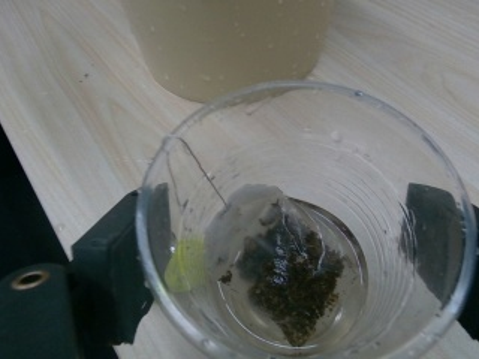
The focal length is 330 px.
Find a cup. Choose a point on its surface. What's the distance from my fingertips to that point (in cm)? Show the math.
Where the fingertips would meet: pixel (282, 198), depth ≈ 11.2 cm
Cup: pixel (219, 47), depth ≈ 17.7 cm
Ahead = object depth - fingertip depth = 17.7 - 11.2 = 6.5 cm
Right of the fingertips ≈ -2.9 cm
Down from the fingertips ≈ -7.8 cm
Distance = √(ahead² + right² + down²) = √(6.5² + (-2.9)² + (-7.8)²) = 10.6 cm
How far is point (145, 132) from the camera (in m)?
0.204
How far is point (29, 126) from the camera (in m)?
0.208
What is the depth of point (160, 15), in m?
0.167
